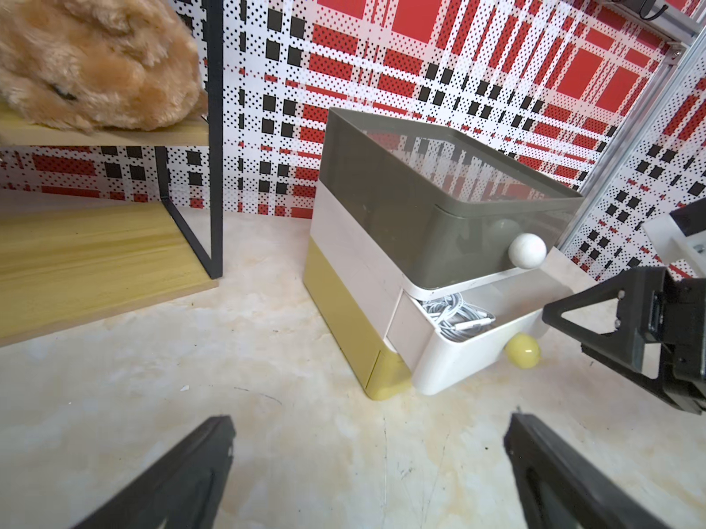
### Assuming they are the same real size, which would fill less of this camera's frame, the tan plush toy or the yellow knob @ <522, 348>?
The yellow knob.

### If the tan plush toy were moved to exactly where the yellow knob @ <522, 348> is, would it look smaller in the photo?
Yes.

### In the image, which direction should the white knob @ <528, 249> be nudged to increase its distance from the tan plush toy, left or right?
Right.

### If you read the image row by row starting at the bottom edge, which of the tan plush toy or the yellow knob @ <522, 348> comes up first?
The yellow knob.

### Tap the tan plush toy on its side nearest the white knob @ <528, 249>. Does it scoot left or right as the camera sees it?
Left.

